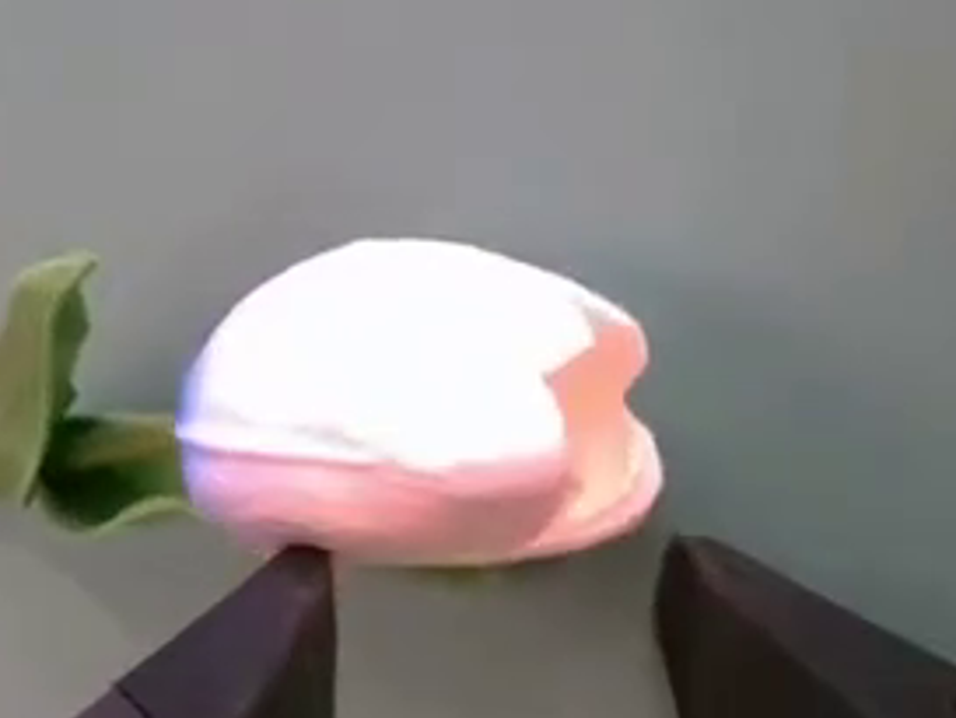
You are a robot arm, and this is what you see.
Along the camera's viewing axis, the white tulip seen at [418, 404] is ninety-eight millimetres out.
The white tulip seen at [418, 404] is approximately forty-two millimetres in width.
